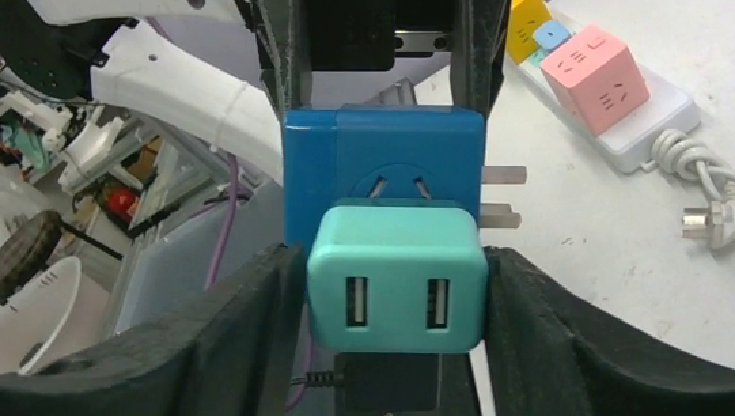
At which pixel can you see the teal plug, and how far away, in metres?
(397,278), 0.128 metres

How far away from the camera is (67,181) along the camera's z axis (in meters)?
1.459

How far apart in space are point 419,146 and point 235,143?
0.367 m

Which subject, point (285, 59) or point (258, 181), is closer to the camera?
point (285, 59)

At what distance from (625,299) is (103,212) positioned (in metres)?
2.770

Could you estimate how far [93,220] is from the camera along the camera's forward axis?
2733mm

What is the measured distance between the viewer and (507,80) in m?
0.682

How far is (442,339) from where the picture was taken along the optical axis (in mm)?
132

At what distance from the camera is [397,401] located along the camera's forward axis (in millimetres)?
197

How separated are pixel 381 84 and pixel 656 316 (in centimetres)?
52.5

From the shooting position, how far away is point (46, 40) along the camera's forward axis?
1.490 feet

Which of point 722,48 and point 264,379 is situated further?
point 722,48

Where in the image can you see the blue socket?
(381, 158)

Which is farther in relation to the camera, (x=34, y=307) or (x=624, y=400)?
(x=34, y=307)

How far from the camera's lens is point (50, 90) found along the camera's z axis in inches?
19.81

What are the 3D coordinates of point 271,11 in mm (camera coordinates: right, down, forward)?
(-34, -71, 211)

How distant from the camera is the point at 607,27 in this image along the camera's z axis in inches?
24.54

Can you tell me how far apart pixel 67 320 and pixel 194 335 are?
1039 mm

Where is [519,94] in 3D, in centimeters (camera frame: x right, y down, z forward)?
(17.2, -12.8, 65.1)
